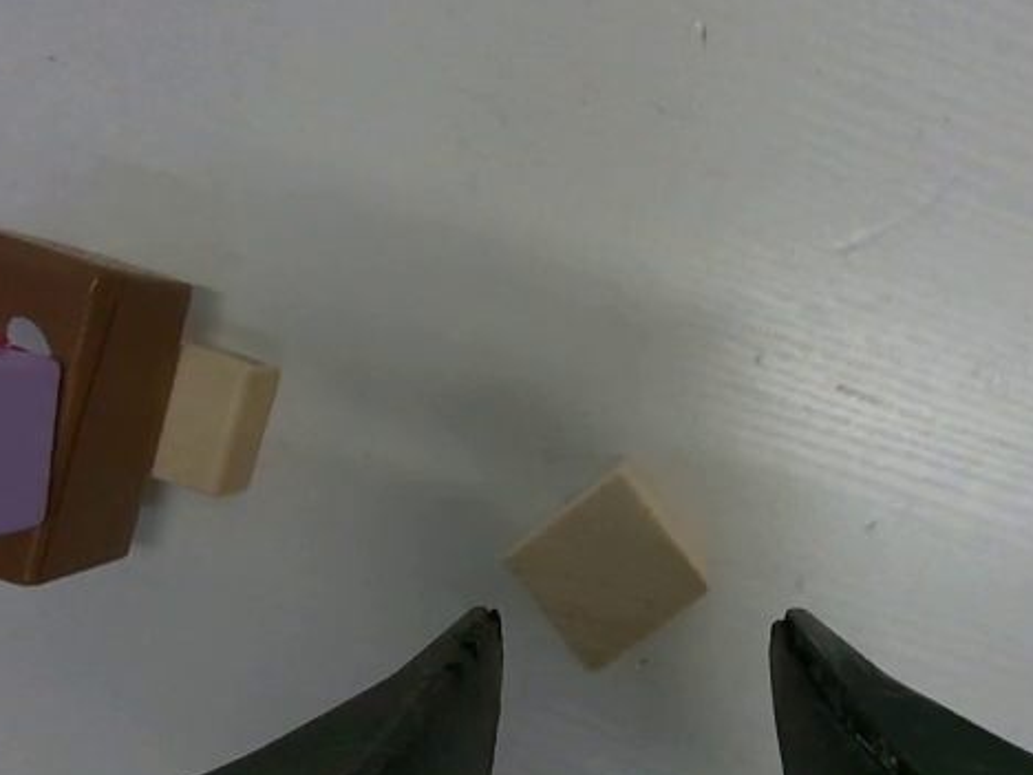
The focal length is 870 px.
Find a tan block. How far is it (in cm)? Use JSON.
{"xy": [608, 572], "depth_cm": 16.7}
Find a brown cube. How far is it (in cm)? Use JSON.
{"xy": [109, 319], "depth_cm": 15.4}
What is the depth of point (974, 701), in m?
0.196
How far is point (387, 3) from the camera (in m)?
0.183
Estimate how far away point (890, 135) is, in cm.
18.4
